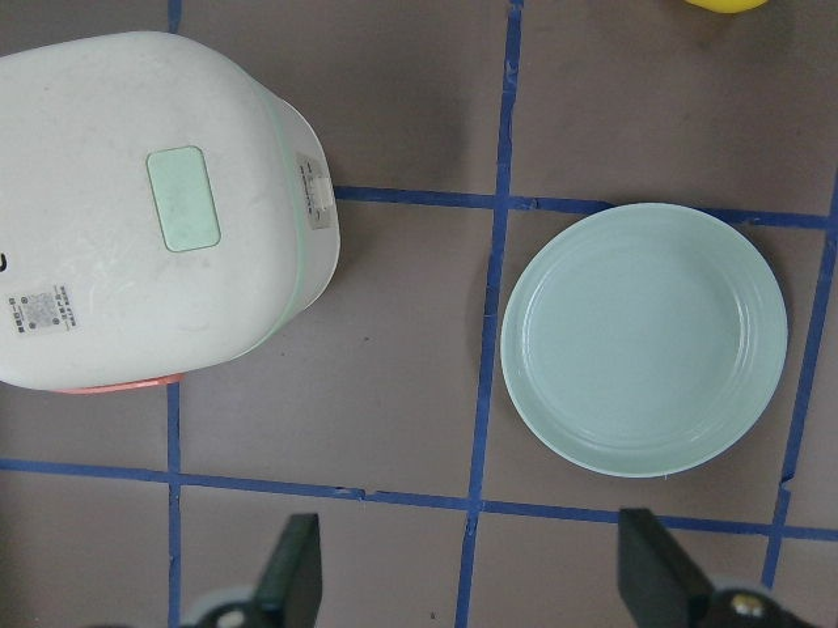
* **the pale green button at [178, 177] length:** 45 mm
